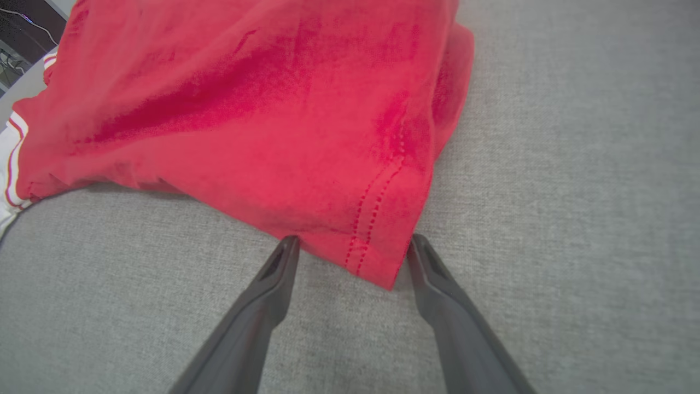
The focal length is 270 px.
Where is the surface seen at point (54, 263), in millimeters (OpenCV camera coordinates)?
(-181, 39, 156)

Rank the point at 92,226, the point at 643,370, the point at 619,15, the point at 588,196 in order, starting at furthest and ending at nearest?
the point at 92,226, the point at 619,15, the point at 588,196, the point at 643,370

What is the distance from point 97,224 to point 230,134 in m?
0.105

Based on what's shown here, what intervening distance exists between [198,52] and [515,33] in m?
0.167

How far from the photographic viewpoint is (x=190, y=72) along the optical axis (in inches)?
5.59

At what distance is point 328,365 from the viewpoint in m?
0.094

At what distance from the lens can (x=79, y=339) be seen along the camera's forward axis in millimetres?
129

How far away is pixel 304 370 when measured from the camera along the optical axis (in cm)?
9.6

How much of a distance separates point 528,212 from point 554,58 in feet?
0.254

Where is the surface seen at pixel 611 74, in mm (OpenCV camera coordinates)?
(109, -52, 108)

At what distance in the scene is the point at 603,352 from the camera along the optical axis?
0.245ft

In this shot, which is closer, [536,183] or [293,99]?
[536,183]

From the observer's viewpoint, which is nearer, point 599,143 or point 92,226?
point 599,143

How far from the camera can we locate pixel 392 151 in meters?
0.105

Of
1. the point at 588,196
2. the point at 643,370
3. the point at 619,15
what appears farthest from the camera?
the point at 619,15

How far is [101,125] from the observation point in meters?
0.160

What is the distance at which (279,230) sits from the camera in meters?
0.115

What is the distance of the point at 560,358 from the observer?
0.253 feet

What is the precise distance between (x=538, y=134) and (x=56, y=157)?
0.281 m

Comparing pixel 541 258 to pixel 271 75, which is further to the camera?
pixel 271 75

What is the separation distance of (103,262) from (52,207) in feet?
0.287

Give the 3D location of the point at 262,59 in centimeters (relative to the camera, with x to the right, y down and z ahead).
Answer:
(-4.5, -7.1, 13.7)

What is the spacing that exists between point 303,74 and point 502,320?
0.436 ft
